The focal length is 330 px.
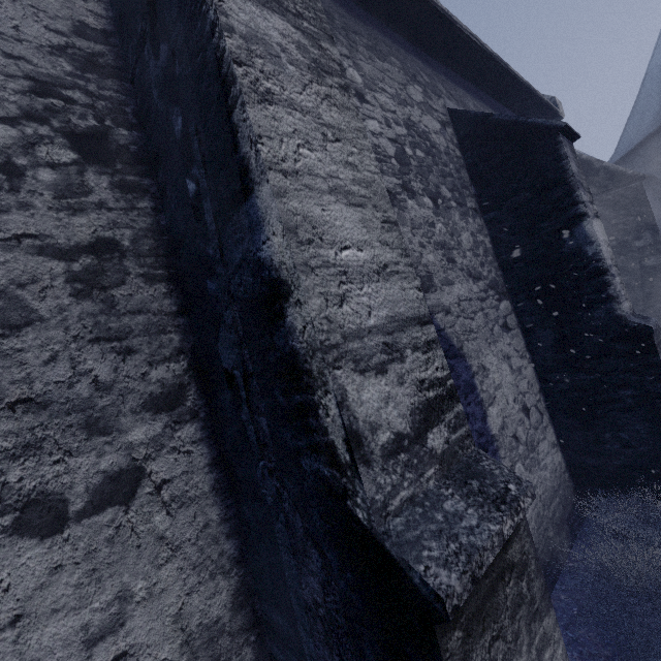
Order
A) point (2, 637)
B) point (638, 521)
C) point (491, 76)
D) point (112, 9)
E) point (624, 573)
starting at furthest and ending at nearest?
point (491, 76) > point (638, 521) > point (624, 573) > point (112, 9) > point (2, 637)

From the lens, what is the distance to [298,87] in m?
1.30

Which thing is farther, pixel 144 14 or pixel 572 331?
pixel 572 331

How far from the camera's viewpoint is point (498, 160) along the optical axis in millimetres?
4438

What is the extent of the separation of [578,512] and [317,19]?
5.66 metres

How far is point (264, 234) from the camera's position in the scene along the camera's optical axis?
3.67 ft

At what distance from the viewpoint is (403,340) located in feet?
4.03

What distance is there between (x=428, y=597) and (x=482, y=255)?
428 centimetres

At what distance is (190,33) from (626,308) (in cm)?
481

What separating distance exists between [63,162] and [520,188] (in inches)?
187

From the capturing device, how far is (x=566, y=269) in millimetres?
4066

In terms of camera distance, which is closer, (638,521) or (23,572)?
(23,572)

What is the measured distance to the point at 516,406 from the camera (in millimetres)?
3898

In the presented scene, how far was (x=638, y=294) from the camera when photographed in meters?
7.17

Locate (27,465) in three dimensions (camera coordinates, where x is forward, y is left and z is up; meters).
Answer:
(1.28, 1.18, -0.52)

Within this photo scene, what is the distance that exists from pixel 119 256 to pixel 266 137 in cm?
105

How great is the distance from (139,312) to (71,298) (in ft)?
0.90

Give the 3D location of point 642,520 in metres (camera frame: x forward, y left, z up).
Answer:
(3.58, -3.38, -2.05)

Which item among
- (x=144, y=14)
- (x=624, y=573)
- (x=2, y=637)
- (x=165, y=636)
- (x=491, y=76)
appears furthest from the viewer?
(x=491, y=76)

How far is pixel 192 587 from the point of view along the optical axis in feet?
4.96

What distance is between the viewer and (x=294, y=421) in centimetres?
115

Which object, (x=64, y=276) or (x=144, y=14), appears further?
(x=144, y=14)

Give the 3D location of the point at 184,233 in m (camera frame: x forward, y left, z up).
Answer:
(1.67, 0.74, 0.49)
